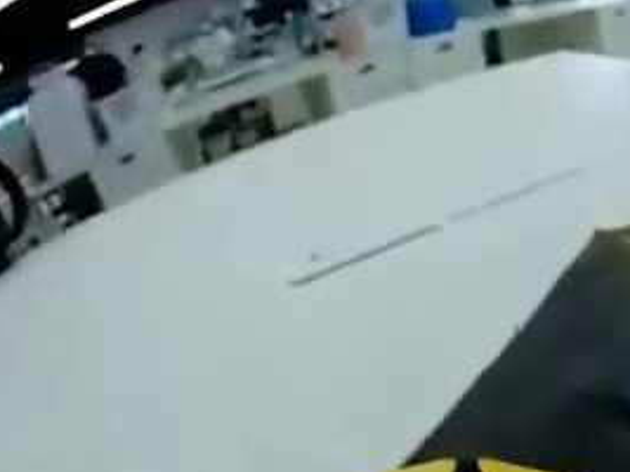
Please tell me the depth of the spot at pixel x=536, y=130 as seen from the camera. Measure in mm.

The depth is 548 mm.

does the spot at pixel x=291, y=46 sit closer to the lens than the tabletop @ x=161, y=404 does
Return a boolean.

False

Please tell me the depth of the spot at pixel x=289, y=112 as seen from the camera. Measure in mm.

Depth: 4743 mm.

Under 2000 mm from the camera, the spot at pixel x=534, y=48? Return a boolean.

False

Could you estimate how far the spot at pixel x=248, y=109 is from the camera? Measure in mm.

I'd say 4872 mm.

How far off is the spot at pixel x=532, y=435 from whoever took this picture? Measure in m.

It's roughly 0.187 m from the lens.

